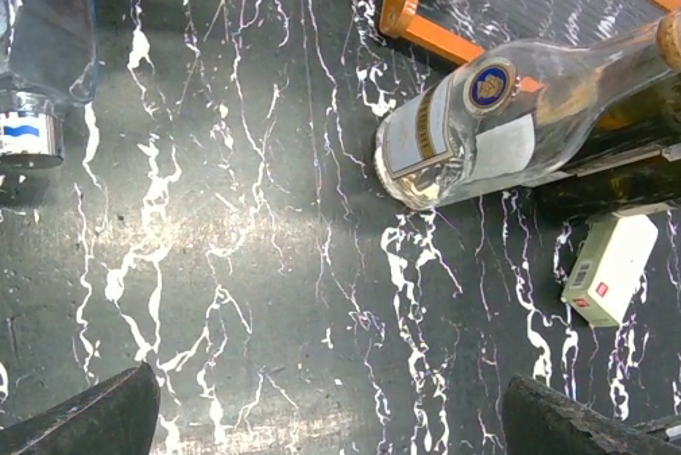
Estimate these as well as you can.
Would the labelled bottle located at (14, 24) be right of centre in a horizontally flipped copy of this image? yes
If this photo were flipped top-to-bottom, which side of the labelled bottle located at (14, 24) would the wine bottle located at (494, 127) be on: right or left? right
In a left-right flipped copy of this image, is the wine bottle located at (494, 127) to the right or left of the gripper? left
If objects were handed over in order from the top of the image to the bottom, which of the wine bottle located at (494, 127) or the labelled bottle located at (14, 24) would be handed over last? the wine bottle
